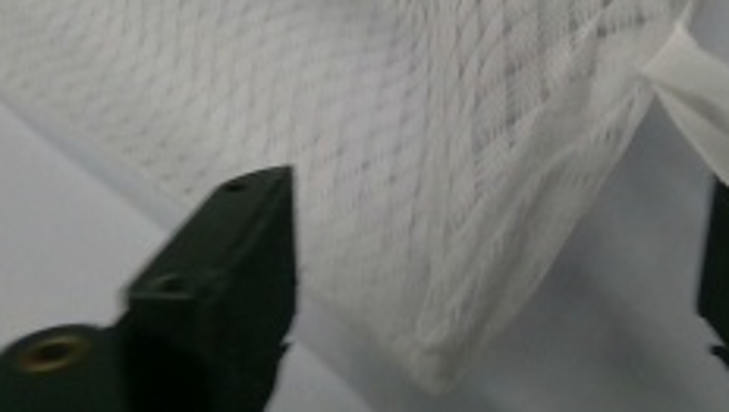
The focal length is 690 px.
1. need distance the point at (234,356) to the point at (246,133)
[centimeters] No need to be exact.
8 centimeters
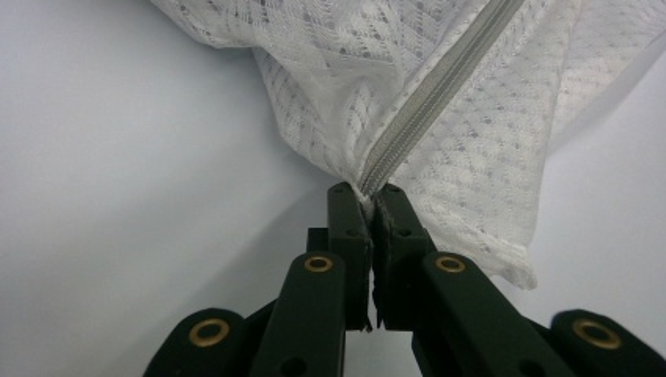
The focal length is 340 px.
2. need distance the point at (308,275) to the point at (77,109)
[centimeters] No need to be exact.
13 centimeters
